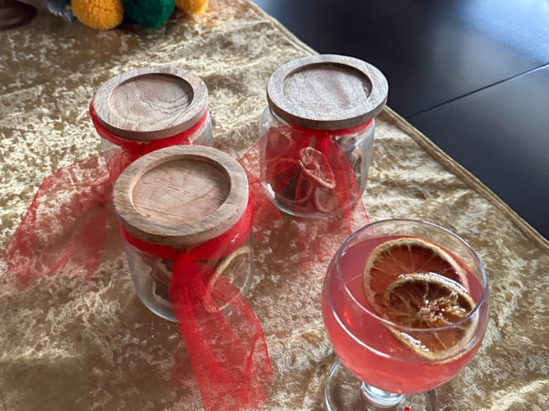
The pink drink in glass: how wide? The pink drink in glass: about 0.098 m.
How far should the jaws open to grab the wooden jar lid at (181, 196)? Probably around 0.092 m.
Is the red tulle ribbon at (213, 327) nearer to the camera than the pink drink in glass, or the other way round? The pink drink in glass, by the look of it.
